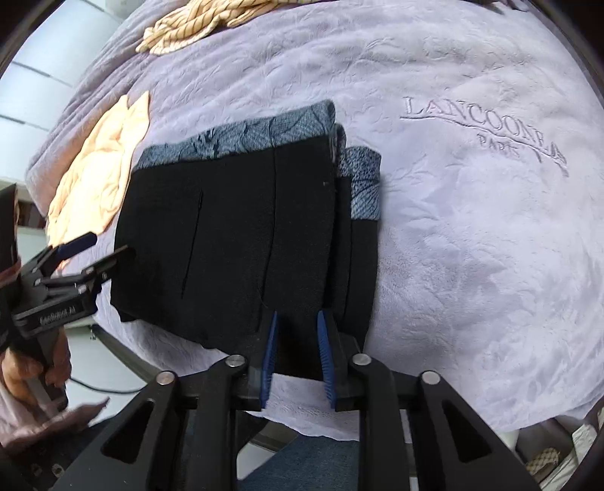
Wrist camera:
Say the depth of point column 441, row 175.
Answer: 161 mm
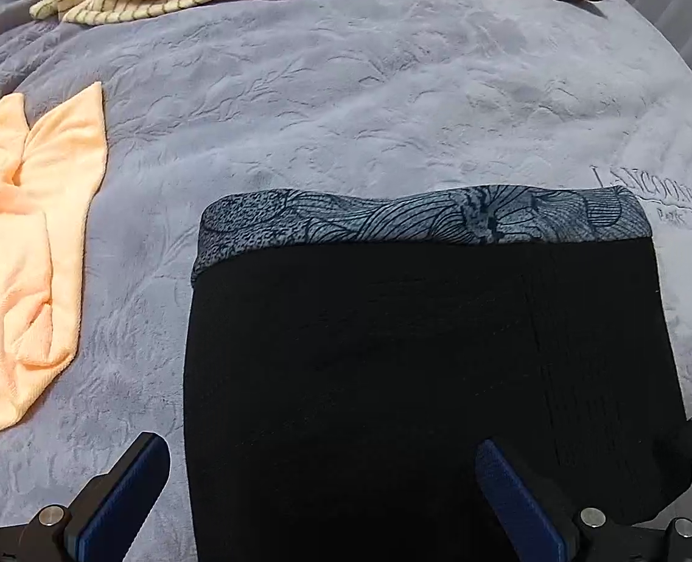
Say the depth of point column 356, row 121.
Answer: 291 mm
